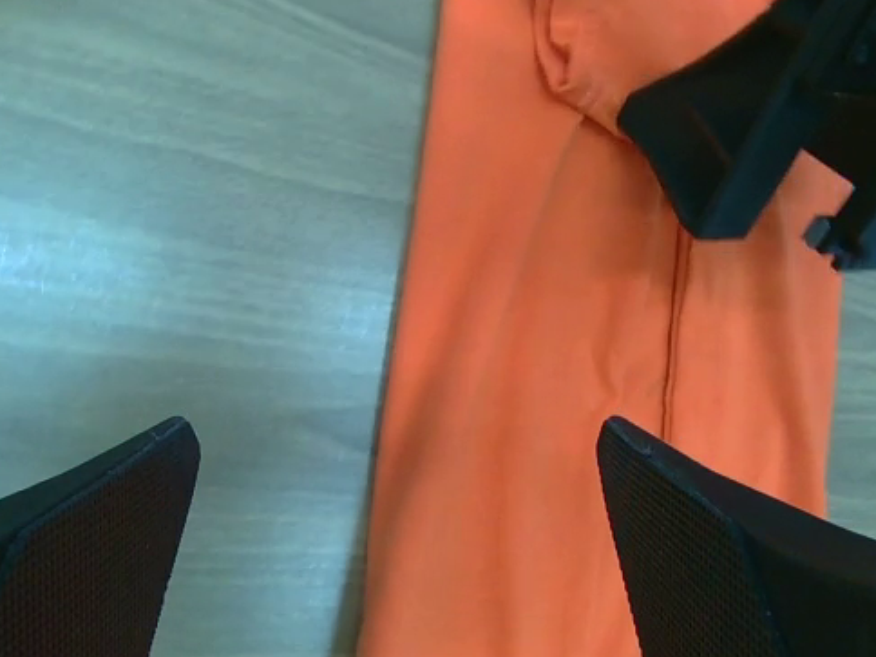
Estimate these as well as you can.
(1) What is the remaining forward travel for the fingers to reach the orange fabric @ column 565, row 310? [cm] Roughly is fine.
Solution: 10 cm
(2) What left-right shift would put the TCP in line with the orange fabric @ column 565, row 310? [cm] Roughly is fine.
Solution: 6 cm to the right
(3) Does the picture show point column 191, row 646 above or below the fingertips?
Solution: below
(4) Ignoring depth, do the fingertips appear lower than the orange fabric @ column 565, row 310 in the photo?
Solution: yes
